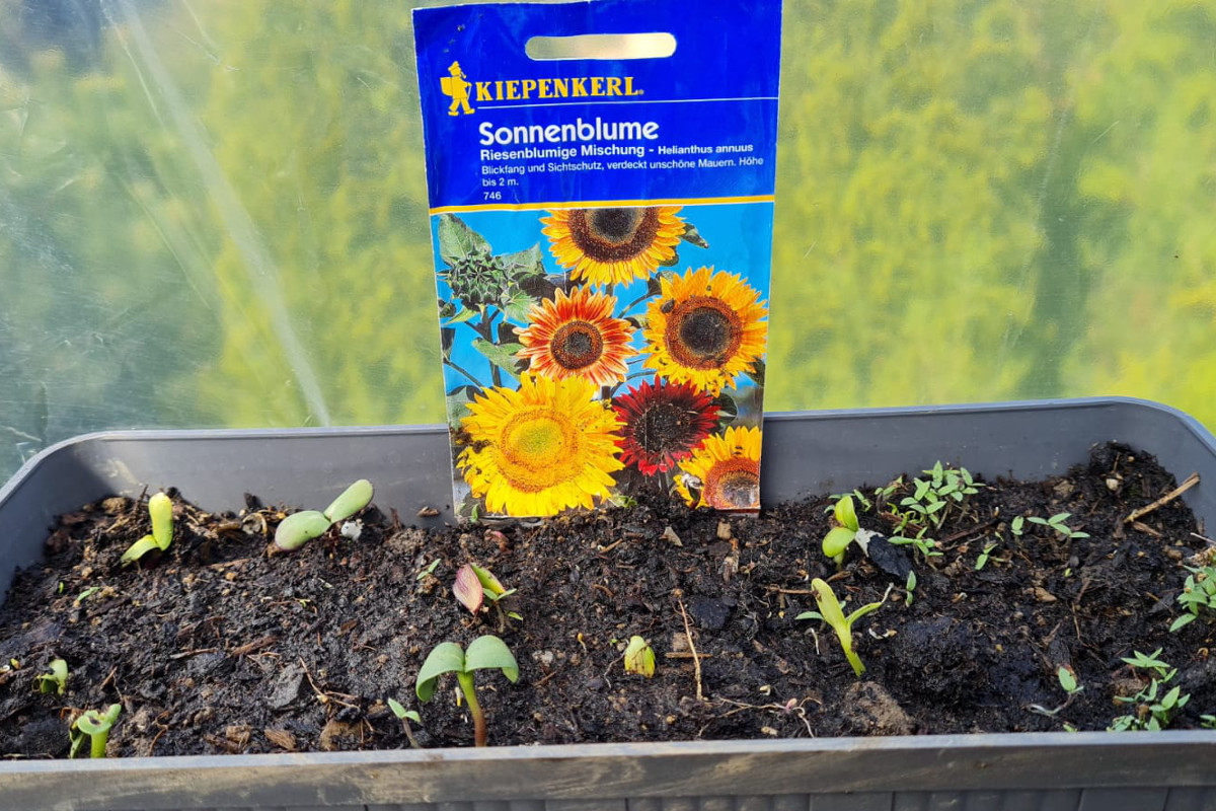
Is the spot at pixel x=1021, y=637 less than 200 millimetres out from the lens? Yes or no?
No

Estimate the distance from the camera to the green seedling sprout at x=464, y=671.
~329 millimetres

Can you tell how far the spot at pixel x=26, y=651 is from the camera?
~371 millimetres

